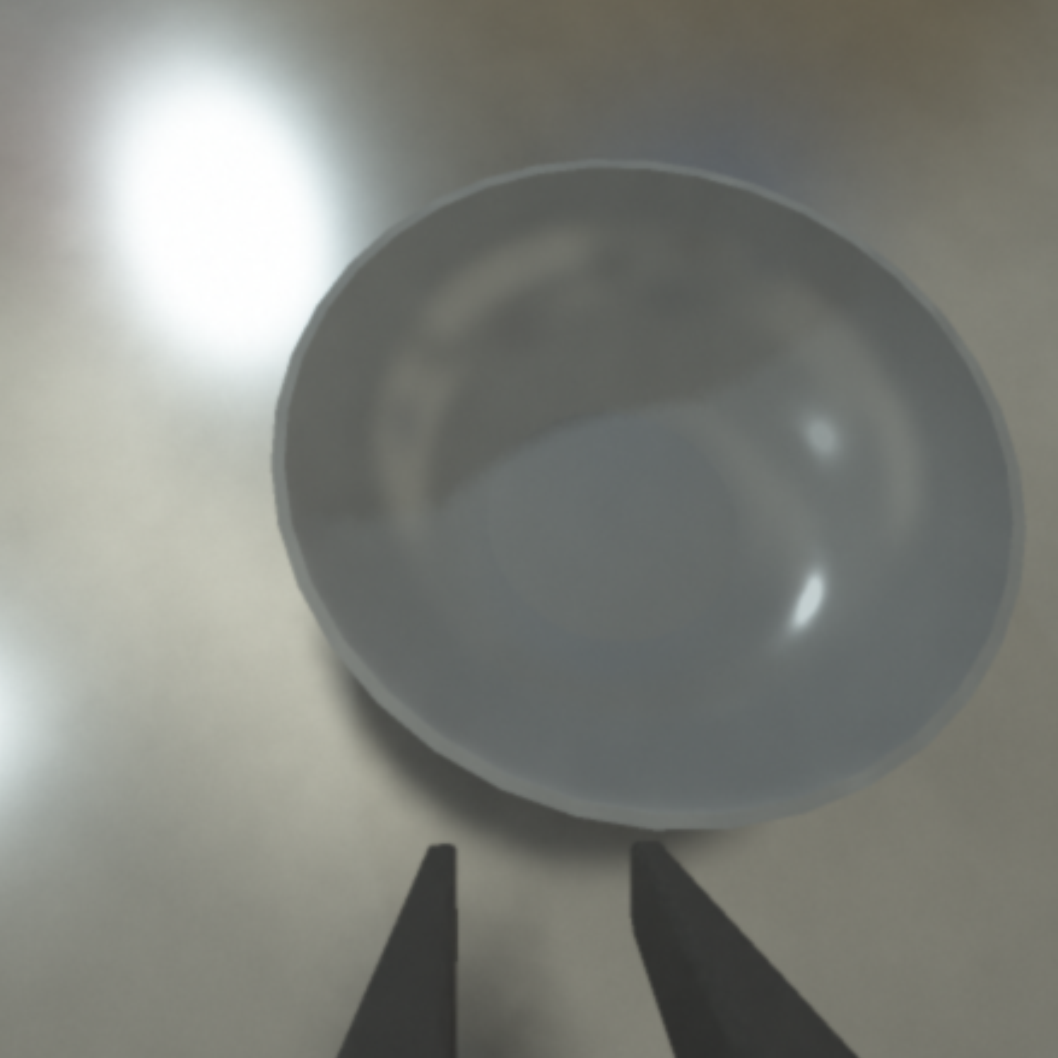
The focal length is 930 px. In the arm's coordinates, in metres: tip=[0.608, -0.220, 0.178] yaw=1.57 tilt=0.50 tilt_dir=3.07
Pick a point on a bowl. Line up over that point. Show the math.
Bowl: pixel (649, 495)
Spot straight below the gripper: (491, 912)
Gap right in the image ~ 0.046 m
Gap up in the image ~ 0.108 m
Image right, in the arm's axes = (cos(yaw), sin(yaw)) = (cos(1.57), sin(1.57)) = (0.001, 1.000)
Image up, in the arm's axes = (-sin(yaw), cos(yaw)) = (-1.000, 0.001)
Move = gap right * image right + gap up * image up = 0.046 * (0.001, 1.000) + 0.108 * (-1.000, 0.001) = (-0.108, 0.046) m
Goal = tip + move = (0.608, -0.220) + (-0.108, 0.046) = (0.500, -0.174) m
Length of the move = sqrt((-0.108)**2 + 0.046**2) = 0.117 m
Already lined up (within 0.02 m)? 0.117 >= 0.02, so no
